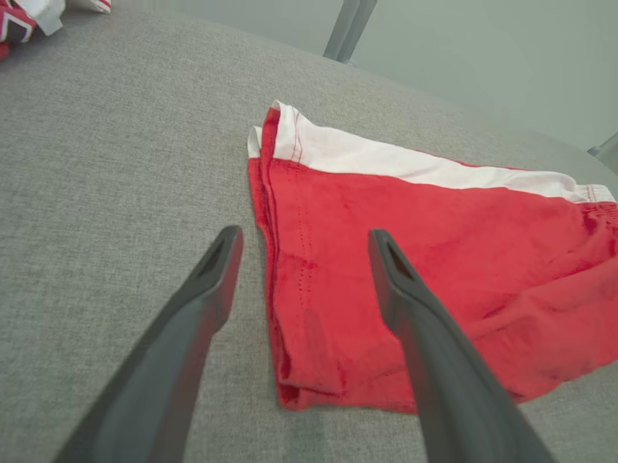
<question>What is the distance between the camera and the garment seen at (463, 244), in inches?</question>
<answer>approximately 8.0 inches</answer>
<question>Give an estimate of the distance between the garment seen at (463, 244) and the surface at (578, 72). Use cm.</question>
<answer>approximately 87.4 centimeters</answer>
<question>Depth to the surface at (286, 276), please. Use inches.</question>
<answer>approximately 5.4 inches</answer>
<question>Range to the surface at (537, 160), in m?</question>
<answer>approximately 0.358 meters</answer>
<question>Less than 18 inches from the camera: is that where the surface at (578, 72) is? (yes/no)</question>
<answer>no</answer>
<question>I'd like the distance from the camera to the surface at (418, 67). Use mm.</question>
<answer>approximately 681 millimeters</answer>
